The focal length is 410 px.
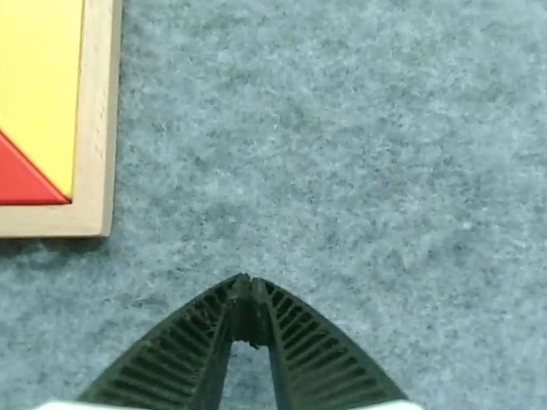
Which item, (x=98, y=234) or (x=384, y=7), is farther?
(x=384, y=7)

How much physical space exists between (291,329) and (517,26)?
0.135 meters

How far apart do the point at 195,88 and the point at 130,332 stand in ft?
0.271

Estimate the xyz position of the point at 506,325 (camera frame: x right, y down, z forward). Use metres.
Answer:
(0.076, 0.039, 0.135)

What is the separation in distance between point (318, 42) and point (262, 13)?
0.023 m

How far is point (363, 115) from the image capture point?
144 millimetres

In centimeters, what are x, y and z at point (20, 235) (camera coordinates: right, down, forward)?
(-7.6, 0.9, 12.6)

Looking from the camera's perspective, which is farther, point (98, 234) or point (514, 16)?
point (514, 16)

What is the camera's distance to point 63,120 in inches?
5.17

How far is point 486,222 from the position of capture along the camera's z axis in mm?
139

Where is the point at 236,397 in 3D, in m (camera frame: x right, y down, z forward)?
(-0.011, 0.060, 0.129)

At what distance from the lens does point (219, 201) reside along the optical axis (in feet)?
0.453

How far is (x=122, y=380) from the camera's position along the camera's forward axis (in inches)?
3.25

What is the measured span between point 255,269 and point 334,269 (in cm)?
2.6

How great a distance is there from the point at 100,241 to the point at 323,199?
0.243ft

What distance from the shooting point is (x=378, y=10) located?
149mm

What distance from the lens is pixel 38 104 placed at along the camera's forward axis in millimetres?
132

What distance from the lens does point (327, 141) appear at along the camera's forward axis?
14.2cm

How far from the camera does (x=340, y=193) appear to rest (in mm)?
140

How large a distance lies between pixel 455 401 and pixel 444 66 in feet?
0.367
